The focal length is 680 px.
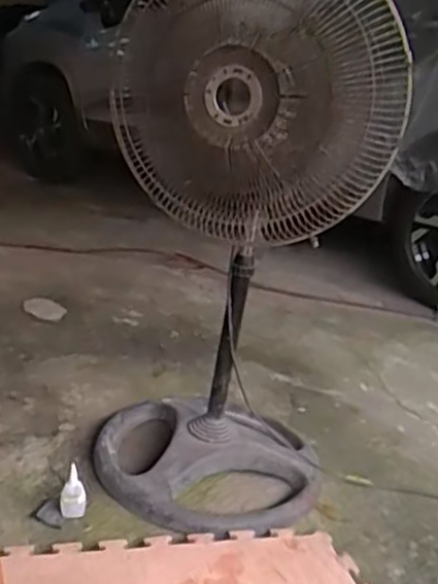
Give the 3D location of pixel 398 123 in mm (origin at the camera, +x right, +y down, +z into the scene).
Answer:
(270, -255, 1036)

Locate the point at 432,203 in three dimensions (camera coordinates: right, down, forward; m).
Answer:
(0.829, -0.346, 2.692)

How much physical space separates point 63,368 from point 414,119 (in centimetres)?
163.3

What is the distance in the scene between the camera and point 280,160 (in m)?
1.088

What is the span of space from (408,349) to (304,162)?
135.1 centimetres

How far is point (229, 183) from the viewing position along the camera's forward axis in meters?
1.124

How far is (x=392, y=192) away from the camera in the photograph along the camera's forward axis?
2.744 metres

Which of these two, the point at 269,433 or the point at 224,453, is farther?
the point at 269,433

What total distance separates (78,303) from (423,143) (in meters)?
1.411

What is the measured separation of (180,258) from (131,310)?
0.688 m

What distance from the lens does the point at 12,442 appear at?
4.865ft

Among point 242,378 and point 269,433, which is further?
point 242,378

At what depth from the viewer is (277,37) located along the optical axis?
1001 mm

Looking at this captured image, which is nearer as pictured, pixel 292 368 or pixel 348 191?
pixel 348 191

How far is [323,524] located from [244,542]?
0.196 meters

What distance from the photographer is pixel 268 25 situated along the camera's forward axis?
1002 millimetres

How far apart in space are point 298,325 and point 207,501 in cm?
108.9

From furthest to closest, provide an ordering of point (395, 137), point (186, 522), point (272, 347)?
point (272, 347), point (186, 522), point (395, 137)

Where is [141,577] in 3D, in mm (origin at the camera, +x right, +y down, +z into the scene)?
(-127, 468, 1127)

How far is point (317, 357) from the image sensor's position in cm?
214.9

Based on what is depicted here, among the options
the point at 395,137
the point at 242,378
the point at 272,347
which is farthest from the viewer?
the point at 272,347

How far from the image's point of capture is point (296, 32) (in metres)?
0.993

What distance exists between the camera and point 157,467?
4.546 ft
